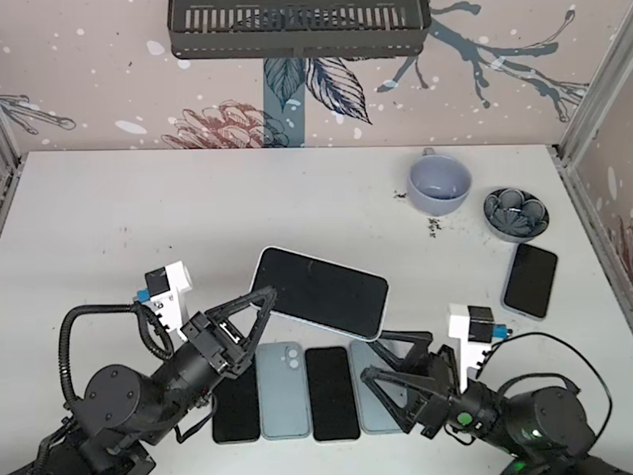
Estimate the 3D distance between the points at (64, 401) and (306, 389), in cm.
44.4
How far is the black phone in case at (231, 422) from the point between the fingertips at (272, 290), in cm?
31.7
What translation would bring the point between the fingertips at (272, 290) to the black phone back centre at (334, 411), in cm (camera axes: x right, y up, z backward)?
9.8, -21.6, -22.6
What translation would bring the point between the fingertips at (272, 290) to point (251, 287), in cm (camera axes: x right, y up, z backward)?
-2.4, 0.4, 0.0
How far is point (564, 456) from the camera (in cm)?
57.6
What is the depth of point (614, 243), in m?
1.133
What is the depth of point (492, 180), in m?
1.214
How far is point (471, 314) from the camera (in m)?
0.628
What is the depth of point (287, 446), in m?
0.856
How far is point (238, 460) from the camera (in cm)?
84.4
